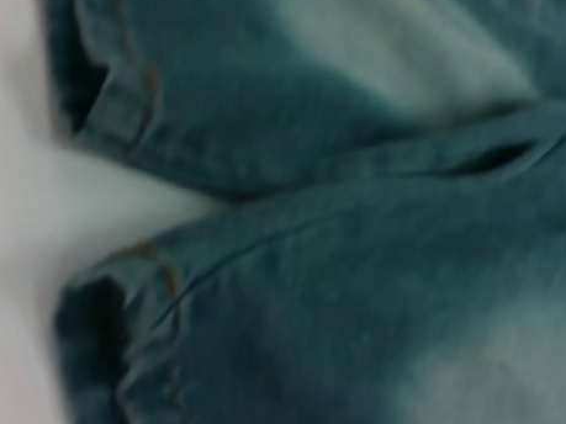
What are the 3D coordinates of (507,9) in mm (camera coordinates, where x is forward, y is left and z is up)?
(391, -117, 106)

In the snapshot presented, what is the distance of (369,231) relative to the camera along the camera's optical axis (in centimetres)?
25.9

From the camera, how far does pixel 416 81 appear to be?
0.33 metres

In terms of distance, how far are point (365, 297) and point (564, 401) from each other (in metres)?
0.11

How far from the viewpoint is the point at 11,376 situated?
187mm

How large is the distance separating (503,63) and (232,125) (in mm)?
176

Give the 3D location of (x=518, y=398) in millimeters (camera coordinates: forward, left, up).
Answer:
(293, -90, -72)

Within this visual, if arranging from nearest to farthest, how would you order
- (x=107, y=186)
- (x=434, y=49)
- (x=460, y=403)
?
(x=107, y=186)
(x=460, y=403)
(x=434, y=49)

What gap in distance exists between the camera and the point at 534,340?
308 mm

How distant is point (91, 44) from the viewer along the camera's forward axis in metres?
0.23

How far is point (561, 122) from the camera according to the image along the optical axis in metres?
0.31

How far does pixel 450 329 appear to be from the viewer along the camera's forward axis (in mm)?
277

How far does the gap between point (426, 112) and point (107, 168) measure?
154 millimetres

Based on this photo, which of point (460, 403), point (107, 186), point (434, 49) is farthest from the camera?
point (434, 49)

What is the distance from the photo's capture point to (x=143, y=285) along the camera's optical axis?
0.618 feet

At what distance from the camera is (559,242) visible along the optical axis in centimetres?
33.4

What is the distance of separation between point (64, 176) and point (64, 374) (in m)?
0.06

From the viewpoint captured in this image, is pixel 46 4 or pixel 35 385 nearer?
pixel 35 385

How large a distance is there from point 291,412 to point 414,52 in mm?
175

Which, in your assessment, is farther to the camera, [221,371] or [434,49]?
[434,49]

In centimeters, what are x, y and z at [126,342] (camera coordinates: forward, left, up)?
(19.5, 4.0, -3.4)

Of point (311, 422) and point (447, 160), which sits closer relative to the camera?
point (311, 422)

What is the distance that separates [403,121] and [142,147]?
0.13 metres
